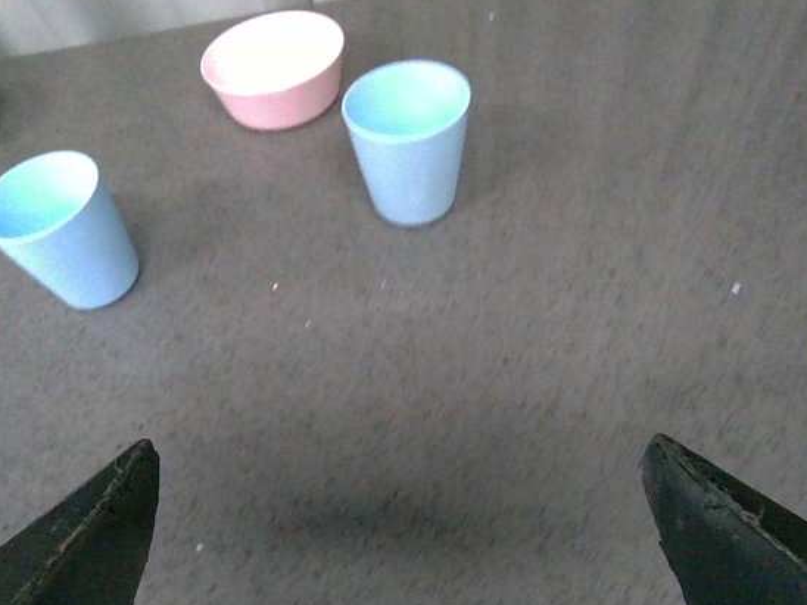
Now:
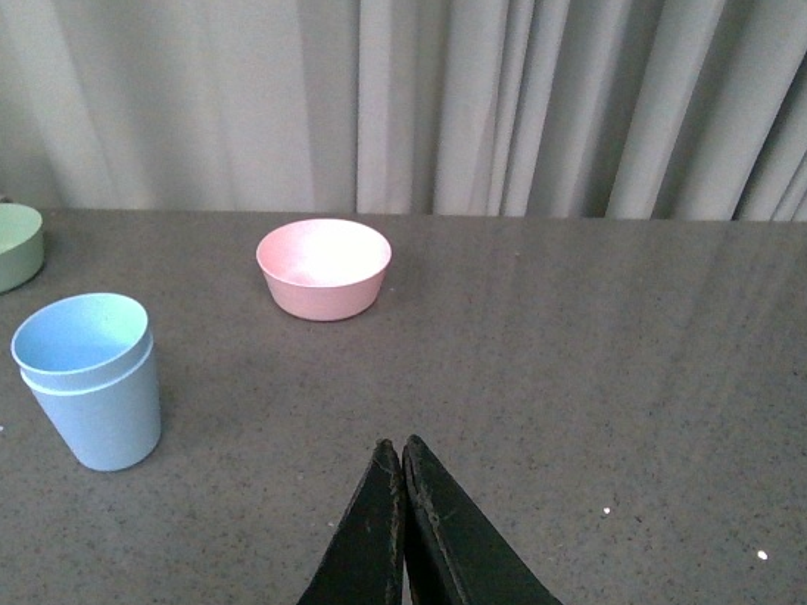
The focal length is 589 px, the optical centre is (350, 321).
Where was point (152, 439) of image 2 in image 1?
[131, 275]
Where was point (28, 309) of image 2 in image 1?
out of view
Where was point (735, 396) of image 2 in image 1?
[727, 132]
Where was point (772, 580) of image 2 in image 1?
[742, 309]
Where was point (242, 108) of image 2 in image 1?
out of view
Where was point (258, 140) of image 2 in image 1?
out of view
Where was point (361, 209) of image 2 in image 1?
out of view
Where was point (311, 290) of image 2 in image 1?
[266, 98]
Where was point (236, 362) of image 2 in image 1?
[202, 187]
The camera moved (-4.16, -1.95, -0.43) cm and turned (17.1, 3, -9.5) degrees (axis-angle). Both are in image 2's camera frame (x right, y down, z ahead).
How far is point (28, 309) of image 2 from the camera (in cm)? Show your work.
Same point in image 1: out of view, so can't triangulate
Estimated depth ≈ 53.6 cm
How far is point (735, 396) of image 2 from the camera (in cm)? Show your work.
Same point in image 1: (727, 132)
Lens distortion: small
Corrected for the turn = (727, 132) rotated by (-17.1, -3, 9.5) degrees = (684, 373)
Shift in x = 684 - 735 = -51 px
Pixels from centre = 684 - 350 = 334 px
Depth = (focal length × move right - pixels from centre × move ahead) / shift = (589 × (-4.16) - 334 × (-0.43)) / (-51) = (-2450.24 - (-143.62)) / (-51) = -2306.62 / (-51) = 45.2 cm
